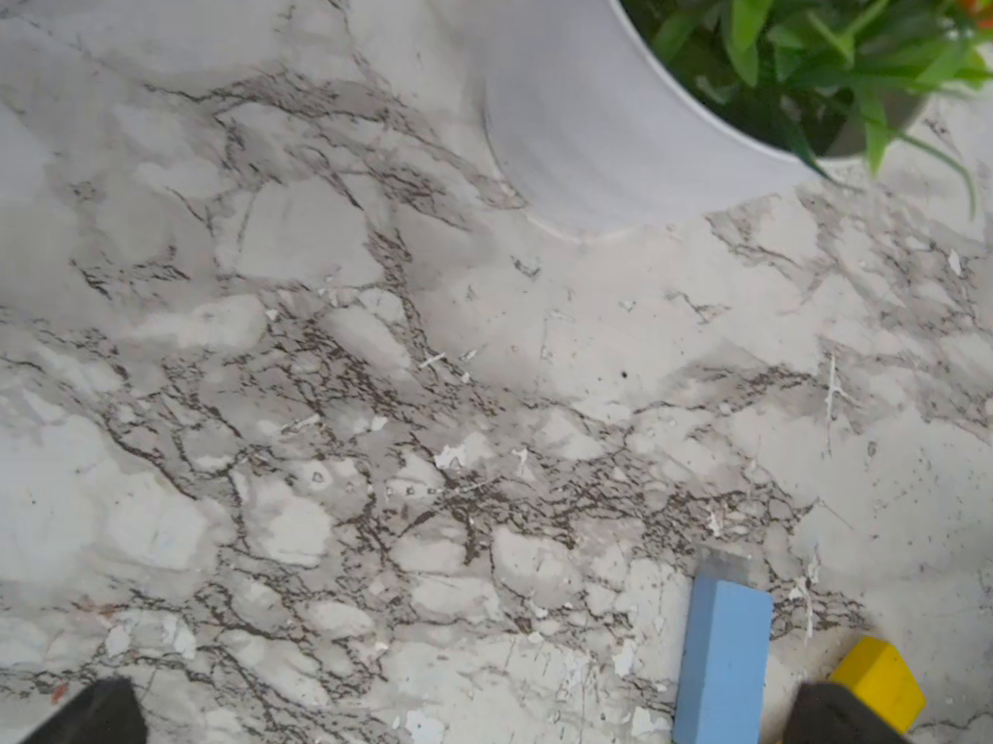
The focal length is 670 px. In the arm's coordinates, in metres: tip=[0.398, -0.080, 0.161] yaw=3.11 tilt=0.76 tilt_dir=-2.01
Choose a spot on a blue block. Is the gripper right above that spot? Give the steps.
Blue block: at (725, 648)
Where the gripper would land: (307, 579)
Offset right in the image ≈ 0.159 m
Offset up in the image ≈ -0.029 m
Image right, in the arm's axes = (cos(yaw), sin(yaw)) = (cos(3.11), sin(3.11)) = (-1.000, 0.032)
Image up, in the arm's axes = (-sin(yaw), cos(yaw)) = (-0.032, -1.000)
Move = offset right · image right + offset up · image up = 0.159 · (-1.000, 0.032) + (-0.029) · (-0.032, -1.000) = (-0.158, 0.034) m
New position = tip + move = (0.398, -0.080) + (-0.158, 0.034) = (0.240, -0.046) m
Length of the move = √((-0.158)² + 0.034²) = 0.162 m
Lined up (within 0.02 m)? 0.162 ≥ 0.02, so no
